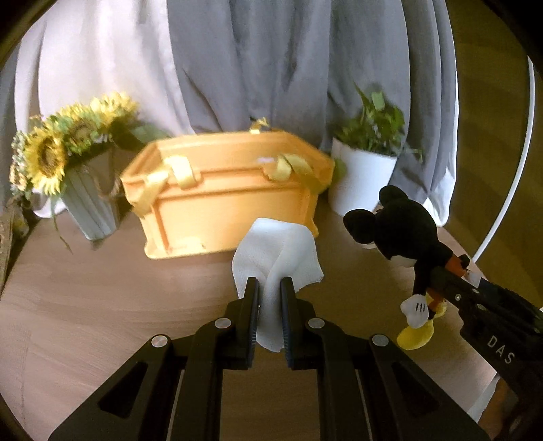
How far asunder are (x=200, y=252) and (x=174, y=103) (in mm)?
343

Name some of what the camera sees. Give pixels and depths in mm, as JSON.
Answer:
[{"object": "white cloth", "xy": [277, 253], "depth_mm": 133}, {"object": "orange basket", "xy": [224, 200], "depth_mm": 266}, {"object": "sunflower vase", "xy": [92, 204], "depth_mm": 264}, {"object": "white potted plant", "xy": [360, 180], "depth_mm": 352}, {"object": "round wooden table", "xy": [102, 305], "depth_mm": 212}, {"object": "plush", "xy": [404, 231], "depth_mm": 131}]

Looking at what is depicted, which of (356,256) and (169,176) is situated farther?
(356,256)

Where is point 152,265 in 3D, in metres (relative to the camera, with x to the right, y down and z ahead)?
(-0.180, 0.054, 0.283)

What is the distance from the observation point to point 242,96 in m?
0.36

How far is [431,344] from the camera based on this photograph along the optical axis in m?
0.20

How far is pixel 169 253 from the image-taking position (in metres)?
0.29

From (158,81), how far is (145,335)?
0.45 meters

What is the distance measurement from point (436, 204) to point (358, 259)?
0.35m

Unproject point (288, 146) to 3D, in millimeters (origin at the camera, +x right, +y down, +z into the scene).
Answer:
(38, -166, 385)

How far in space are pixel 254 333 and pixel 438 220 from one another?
0.60 m

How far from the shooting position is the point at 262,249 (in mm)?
138

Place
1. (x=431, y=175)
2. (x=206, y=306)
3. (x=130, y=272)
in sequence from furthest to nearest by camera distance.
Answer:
(x=431, y=175) > (x=130, y=272) > (x=206, y=306)

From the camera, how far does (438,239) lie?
39.2 cm

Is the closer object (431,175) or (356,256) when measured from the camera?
(356,256)

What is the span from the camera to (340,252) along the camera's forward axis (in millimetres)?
338

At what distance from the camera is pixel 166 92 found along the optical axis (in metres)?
0.33

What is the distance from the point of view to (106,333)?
0.599 feet
